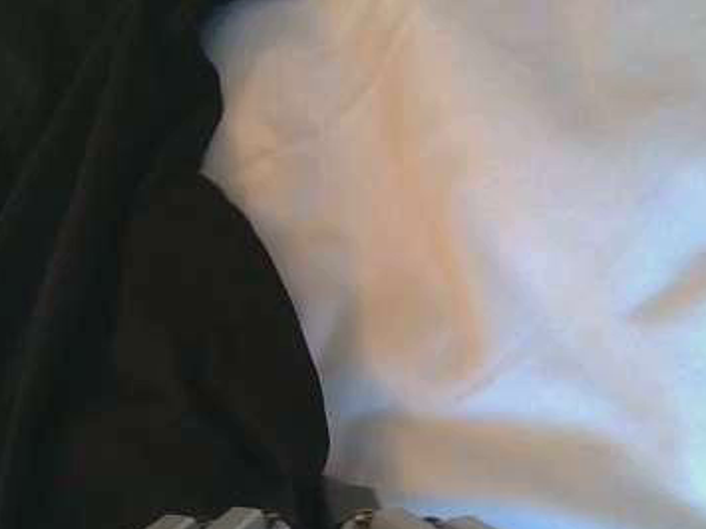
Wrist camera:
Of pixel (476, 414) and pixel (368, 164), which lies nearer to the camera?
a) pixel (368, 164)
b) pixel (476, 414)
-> b
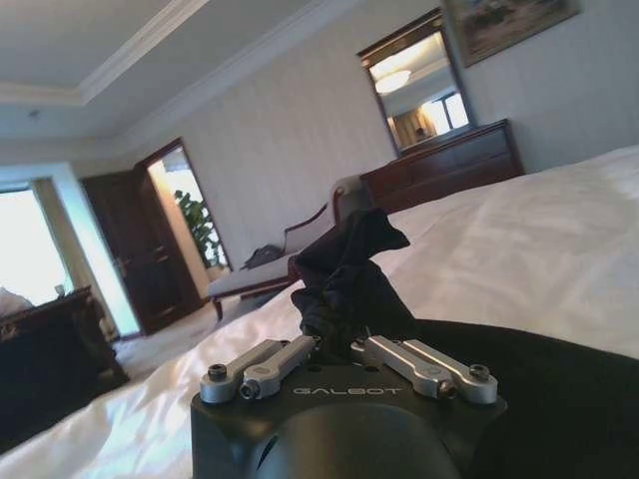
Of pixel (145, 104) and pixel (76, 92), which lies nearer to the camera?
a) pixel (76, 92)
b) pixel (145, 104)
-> a
